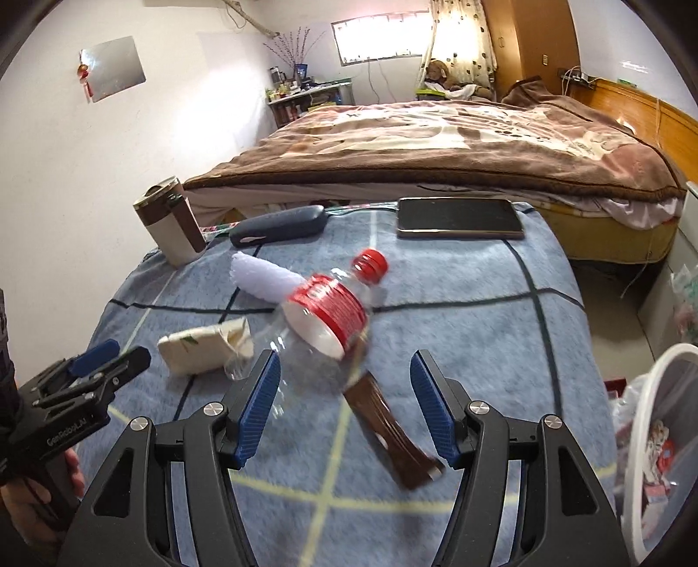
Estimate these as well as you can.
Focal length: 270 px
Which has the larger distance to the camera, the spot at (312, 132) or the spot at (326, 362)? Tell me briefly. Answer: The spot at (312, 132) is further.
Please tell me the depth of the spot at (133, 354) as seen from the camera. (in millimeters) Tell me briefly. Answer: Estimated at 143 millimeters.
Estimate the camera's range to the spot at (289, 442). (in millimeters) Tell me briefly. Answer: It's about 168 millimeters away.
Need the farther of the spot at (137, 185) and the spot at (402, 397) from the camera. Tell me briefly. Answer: The spot at (137, 185).
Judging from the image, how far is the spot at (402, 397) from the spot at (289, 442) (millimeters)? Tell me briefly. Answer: That's roughly 87 millimeters.
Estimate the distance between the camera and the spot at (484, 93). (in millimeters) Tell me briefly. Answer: The camera is 1643 millimeters from the spot at (484, 93).
